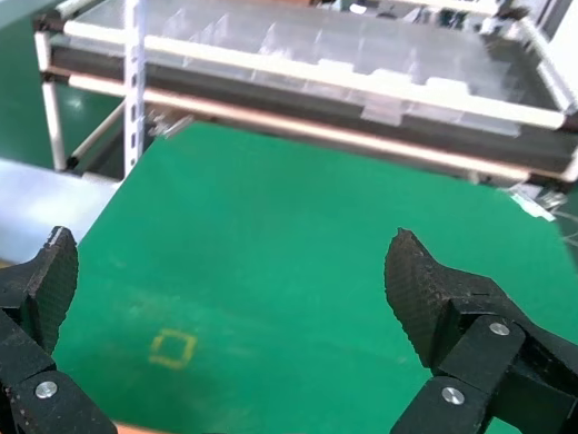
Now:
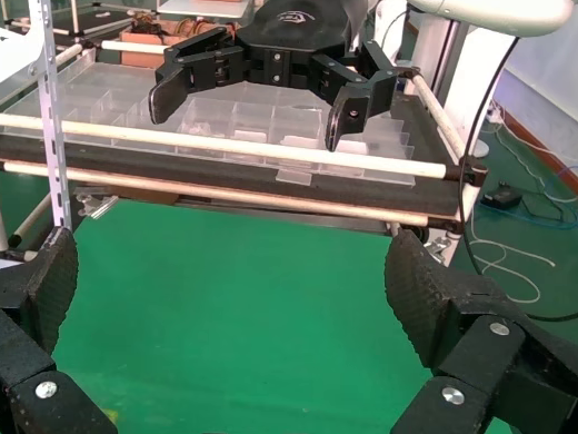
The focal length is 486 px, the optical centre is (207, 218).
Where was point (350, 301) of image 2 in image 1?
[447, 250]
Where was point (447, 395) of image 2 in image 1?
on the gripper
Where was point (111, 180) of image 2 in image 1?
[181, 103]
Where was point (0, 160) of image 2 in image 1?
[65, 73]
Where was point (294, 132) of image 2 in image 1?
[384, 66]
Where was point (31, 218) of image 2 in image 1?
[89, 141]
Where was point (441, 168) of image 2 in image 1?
[558, 117]
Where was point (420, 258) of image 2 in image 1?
on the gripper
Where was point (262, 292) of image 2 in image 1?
[350, 230]
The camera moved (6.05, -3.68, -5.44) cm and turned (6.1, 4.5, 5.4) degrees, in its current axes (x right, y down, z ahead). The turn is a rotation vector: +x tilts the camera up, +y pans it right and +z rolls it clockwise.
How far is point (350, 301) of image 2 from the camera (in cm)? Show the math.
Match in image 1: (447, 250)
Lens distortion: small
Corrected for the turn = (447, 250) rotated by (-6.1, -4.5, -5.4) degrees = (408, 280)
Parallax in x = 408 - 350 = 58 px
Pixels from centre = 408 - 207 = 201 px
Depth = (focal length · move right - pixels from centre · move ahead) / parallax = (486 · 6.05 - 201 · (-5.44)) / 58 = (2940.3 - (-1093.44)) / 58 = 4033.74 / 58 = 69.5 cm
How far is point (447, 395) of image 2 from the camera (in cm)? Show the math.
Match in image 1: it moves with the camera, so can't triangulate
Depth ≈ 8.7 cm
